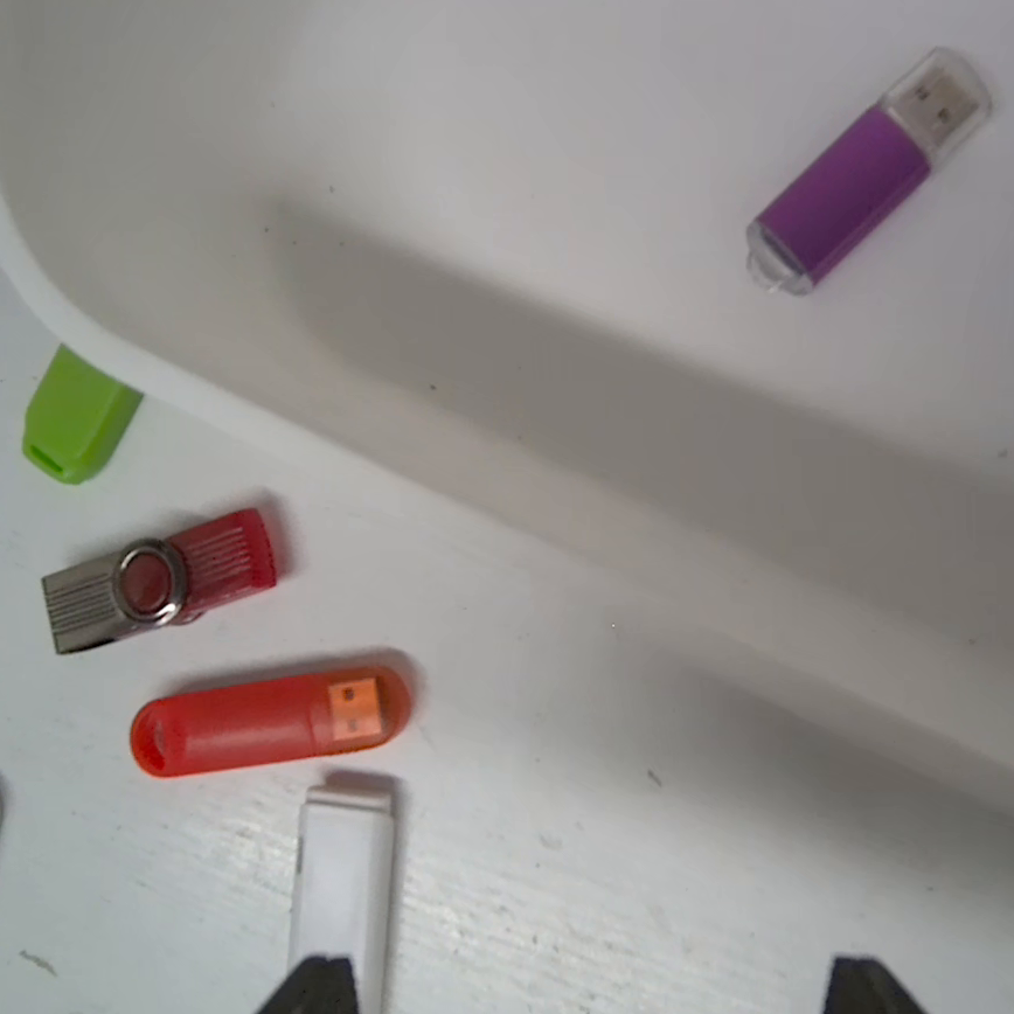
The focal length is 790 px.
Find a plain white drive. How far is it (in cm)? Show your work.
Position in the image: (342, 890)
Edges: (291, 908), (395, 916)
Size in the image = √((395 − 291)² + (916 − 908)²) = 104 px
Physical size ≈ 2.2 cm
Depth = focal length × physical size ÷ size in the image = 790 × 2.2 ÷ 104 = 16.7 cm
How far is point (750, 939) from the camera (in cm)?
16.3
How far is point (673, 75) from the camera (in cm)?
16.6
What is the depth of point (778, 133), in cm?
16.2
